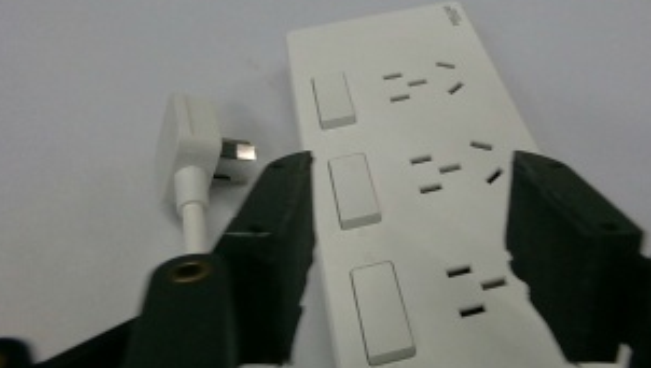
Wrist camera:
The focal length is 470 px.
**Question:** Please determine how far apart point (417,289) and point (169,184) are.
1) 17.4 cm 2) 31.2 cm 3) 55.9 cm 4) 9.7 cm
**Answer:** 4

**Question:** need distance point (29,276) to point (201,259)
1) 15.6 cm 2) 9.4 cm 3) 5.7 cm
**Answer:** 1

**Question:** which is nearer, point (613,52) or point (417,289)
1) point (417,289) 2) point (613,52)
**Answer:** 1

